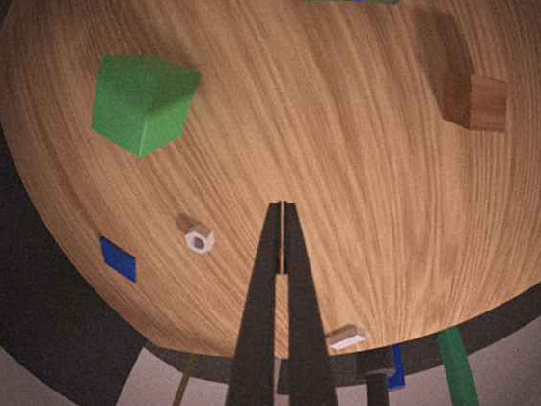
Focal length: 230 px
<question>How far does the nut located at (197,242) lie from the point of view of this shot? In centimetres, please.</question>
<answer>22.7 cm.</answer>
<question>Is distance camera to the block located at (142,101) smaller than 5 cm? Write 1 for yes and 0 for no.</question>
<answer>0</answer>
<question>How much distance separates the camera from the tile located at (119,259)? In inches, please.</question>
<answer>11.2 in.</answer>
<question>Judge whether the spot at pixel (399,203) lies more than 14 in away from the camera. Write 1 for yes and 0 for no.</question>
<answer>0</answer>
